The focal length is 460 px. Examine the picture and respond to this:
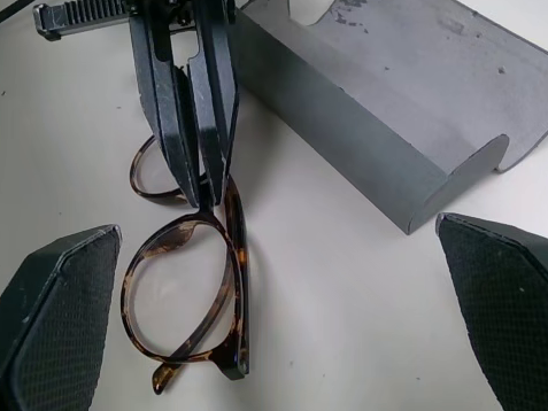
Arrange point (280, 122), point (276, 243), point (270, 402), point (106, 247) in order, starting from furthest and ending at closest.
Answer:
point (280, 122)
point (276, 243)
point (270, 402)
point (106, 247)

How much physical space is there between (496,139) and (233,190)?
109 mm

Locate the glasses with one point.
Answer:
[188, 282]

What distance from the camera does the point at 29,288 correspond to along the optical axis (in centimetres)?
6.5

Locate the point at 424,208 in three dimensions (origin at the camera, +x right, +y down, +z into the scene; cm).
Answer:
(5.9, 0.1, 18.4)

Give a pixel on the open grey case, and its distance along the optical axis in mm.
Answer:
(411,86), 253 mm

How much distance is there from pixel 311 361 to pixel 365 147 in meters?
0.09

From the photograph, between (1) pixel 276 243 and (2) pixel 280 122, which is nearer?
(1) pixel 276 243

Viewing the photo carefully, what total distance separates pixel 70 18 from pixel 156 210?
0.08 metres

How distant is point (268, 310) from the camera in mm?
168

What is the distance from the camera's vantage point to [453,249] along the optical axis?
0.329 feet

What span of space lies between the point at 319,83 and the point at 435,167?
60 mm

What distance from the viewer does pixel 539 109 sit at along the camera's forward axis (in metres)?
0.23

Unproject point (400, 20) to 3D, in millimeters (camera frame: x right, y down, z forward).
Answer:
(70, -104, 261)

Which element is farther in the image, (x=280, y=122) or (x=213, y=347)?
(x=280, y=122)

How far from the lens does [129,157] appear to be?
208mm

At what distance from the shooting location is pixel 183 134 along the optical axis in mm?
156

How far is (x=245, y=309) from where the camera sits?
16.6cm

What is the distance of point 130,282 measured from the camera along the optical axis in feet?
0.56
